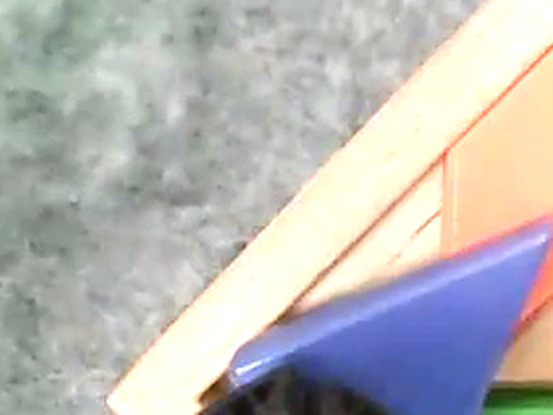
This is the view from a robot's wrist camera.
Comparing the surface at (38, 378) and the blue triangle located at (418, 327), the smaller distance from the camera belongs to the blue triangle located at (418, 327).
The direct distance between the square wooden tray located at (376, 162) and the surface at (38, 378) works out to 6 cm.
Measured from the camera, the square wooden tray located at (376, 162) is 13 cm away.
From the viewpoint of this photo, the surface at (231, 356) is 14 cm away.
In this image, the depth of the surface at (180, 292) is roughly 14 cm.
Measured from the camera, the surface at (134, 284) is 14 cm away.
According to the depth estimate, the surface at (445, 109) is 12 cm from the camera.
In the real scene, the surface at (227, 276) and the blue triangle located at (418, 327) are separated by 3 cm, point to point.
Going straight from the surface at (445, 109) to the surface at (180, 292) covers 5 cm.
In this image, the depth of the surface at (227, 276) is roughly 13 cm.
